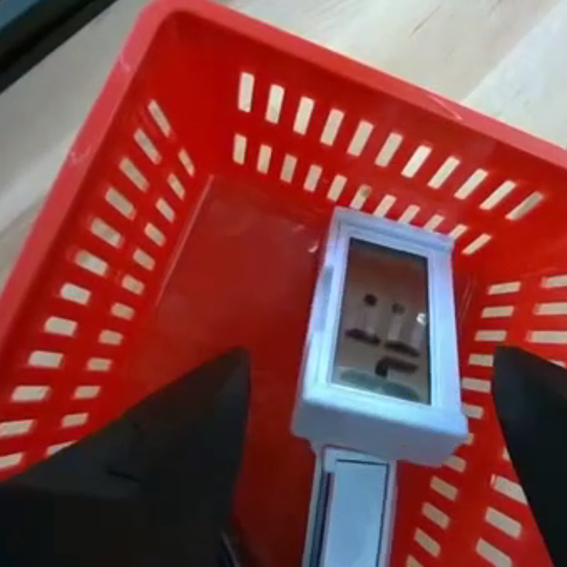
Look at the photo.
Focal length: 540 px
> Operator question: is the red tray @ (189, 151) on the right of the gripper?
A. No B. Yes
A
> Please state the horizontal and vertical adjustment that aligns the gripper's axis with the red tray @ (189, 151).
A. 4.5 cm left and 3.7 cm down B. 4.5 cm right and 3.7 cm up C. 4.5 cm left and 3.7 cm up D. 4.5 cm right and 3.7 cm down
C
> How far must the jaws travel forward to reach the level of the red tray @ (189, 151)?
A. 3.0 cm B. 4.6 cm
B
